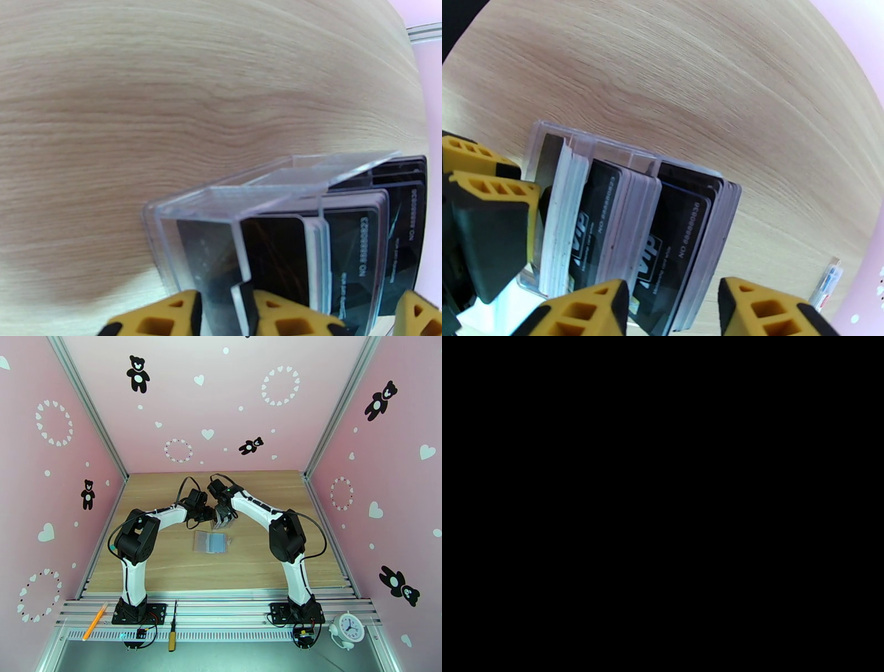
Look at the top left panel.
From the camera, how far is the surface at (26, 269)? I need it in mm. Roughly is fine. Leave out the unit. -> 72
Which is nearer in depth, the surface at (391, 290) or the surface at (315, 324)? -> surface at (315, 324)
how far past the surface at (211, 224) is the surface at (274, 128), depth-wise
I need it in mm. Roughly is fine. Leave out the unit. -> 47
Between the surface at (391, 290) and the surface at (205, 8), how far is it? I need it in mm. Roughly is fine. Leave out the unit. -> 184
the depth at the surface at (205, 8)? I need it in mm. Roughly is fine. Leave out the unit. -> 115
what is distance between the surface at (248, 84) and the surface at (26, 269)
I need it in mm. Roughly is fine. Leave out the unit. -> 143
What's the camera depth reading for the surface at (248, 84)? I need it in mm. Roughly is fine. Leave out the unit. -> 129
